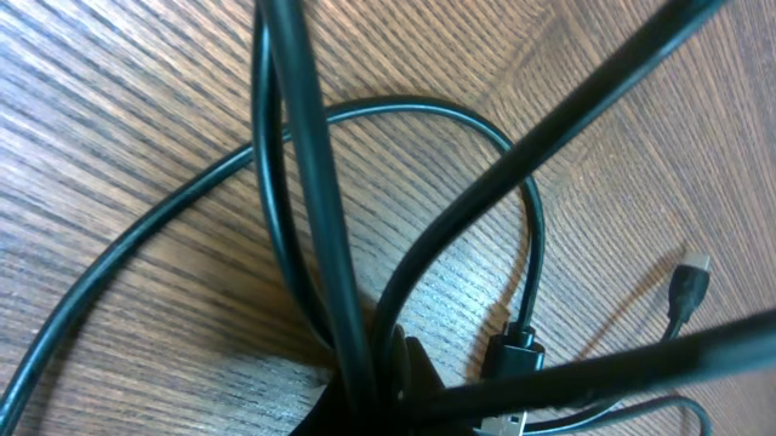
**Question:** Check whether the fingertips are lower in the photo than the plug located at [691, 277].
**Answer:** Yes

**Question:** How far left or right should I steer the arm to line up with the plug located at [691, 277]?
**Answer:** Right by 12.0 cm

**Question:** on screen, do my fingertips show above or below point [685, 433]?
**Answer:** Above

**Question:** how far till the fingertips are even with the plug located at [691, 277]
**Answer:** 5.7 cm

